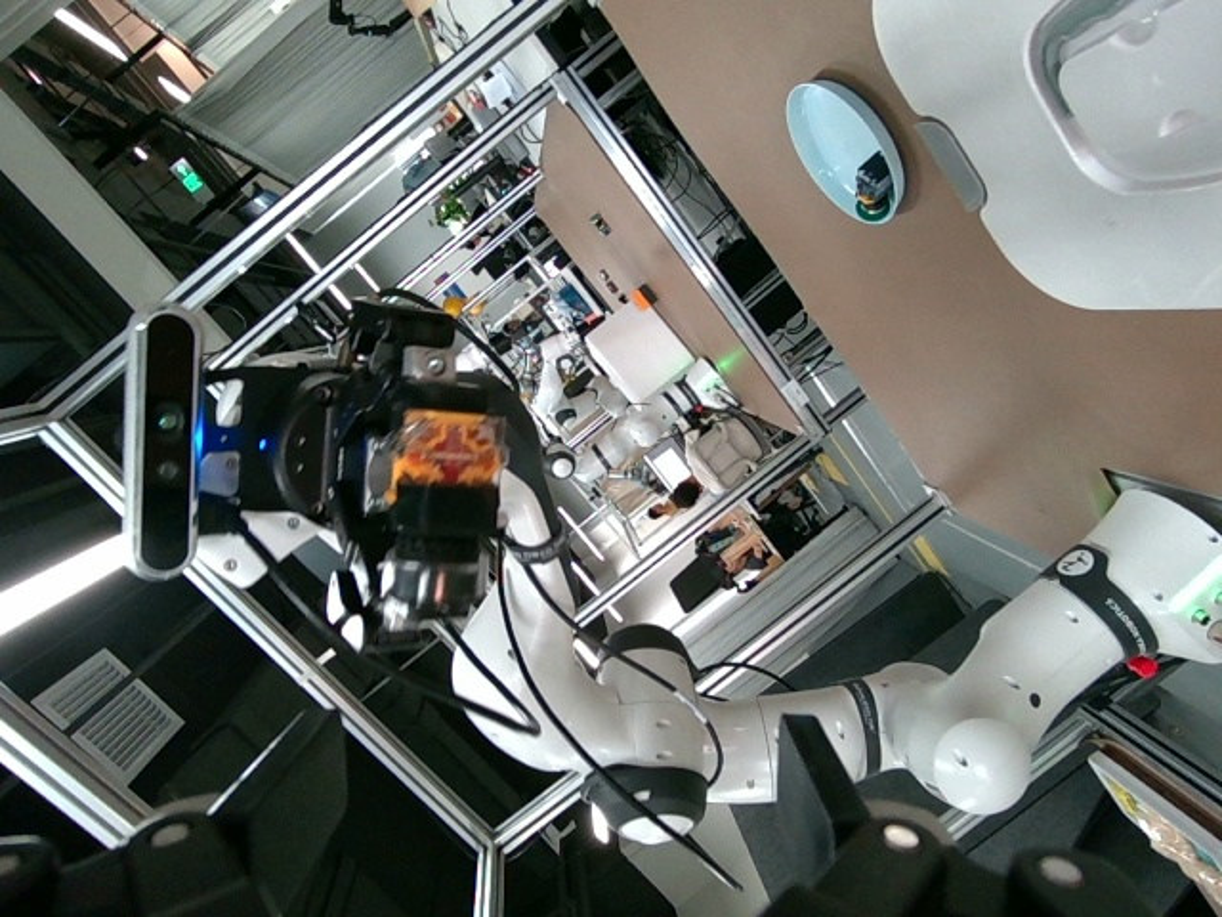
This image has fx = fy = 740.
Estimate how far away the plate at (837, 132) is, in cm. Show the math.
Actual size ≈ 17.8 cm
Edges: (803, 84), (891, 216)
Size in pixels = √((891 - 803)² + (216 - 84)²) = 159 px
Distance = focal length · actual size / size in pixels = 740 · 17.8 / 159 = 82.8 cm
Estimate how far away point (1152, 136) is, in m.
0.322
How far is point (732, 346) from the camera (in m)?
2.220
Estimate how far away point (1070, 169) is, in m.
0.373
